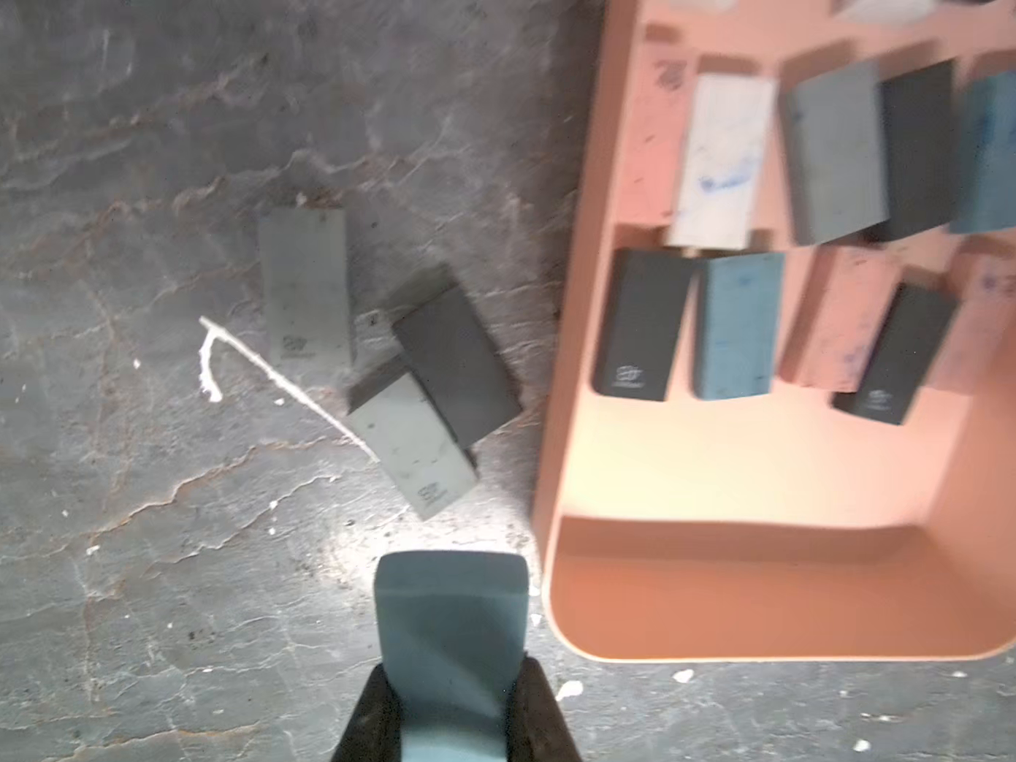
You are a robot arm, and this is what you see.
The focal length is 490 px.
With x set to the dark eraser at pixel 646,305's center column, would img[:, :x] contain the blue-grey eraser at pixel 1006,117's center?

No.

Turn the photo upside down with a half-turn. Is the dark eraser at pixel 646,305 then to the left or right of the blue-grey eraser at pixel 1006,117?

Right.

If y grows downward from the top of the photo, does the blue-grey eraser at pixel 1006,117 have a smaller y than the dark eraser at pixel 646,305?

Yes.

